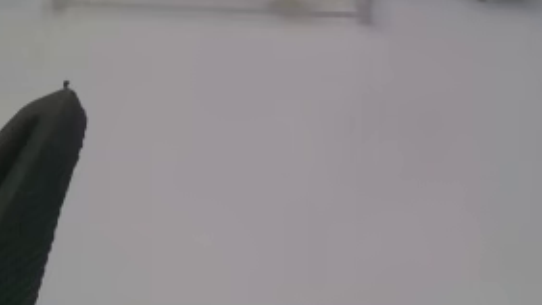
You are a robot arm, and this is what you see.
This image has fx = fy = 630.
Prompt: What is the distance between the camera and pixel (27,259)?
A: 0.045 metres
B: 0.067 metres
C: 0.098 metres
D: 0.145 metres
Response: C

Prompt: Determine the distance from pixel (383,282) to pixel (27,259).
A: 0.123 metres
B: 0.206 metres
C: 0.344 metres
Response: B

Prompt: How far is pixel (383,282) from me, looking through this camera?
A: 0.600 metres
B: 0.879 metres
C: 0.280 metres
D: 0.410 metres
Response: C

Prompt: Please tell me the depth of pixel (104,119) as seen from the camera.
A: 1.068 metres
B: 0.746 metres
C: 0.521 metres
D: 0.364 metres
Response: D

